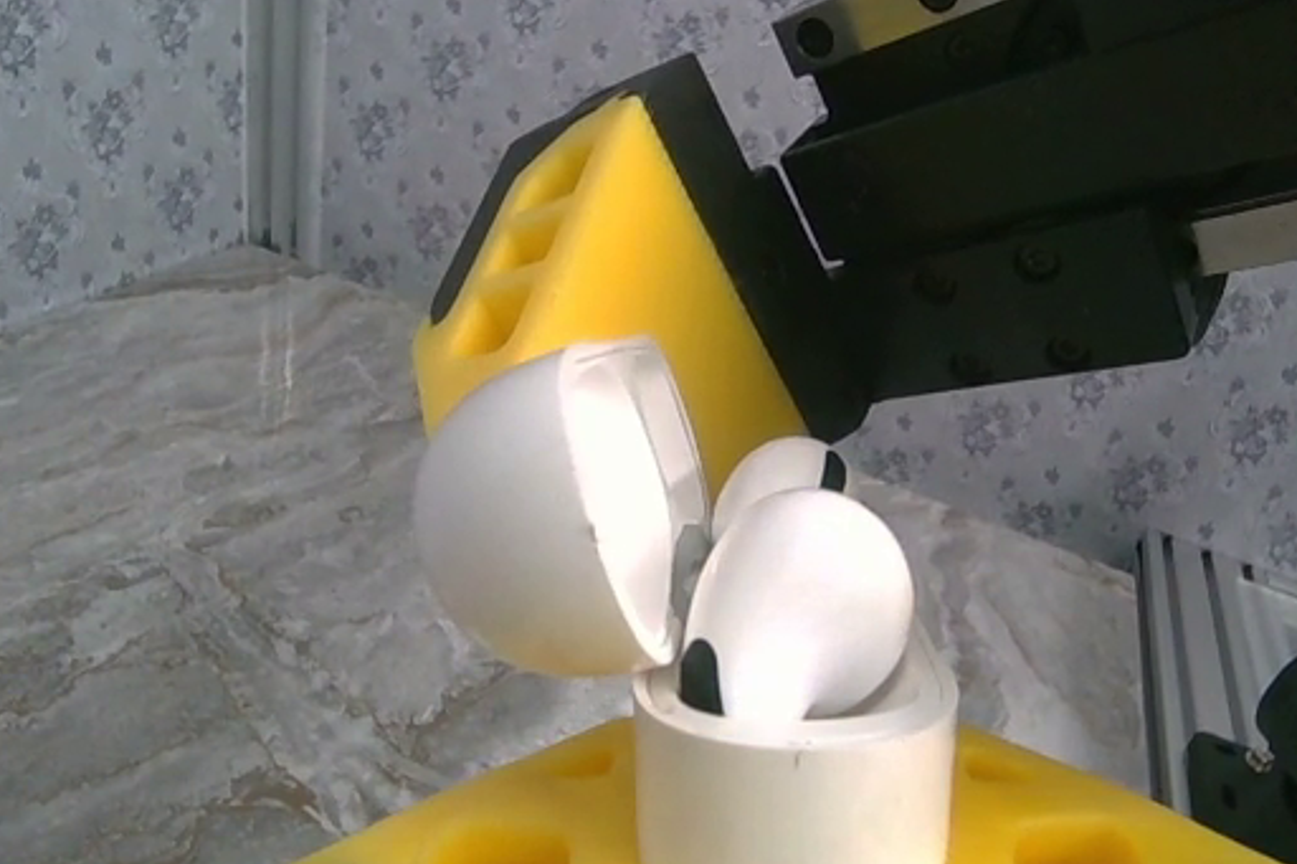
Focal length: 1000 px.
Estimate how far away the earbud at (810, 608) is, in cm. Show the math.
Actual span ≈ 1.6 cm
Opposite edges: (696, 591), (911, 624)
Span in pixels = √((911 − 696)² + (624 − 591)²) = 218 px
Depth = focal length × actual span ÷ span in pixels = 1000 × 1.6 ÷ 218 = 7.3 cm
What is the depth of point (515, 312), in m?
0.12
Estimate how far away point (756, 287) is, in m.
0.14
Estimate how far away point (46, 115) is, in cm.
60.4
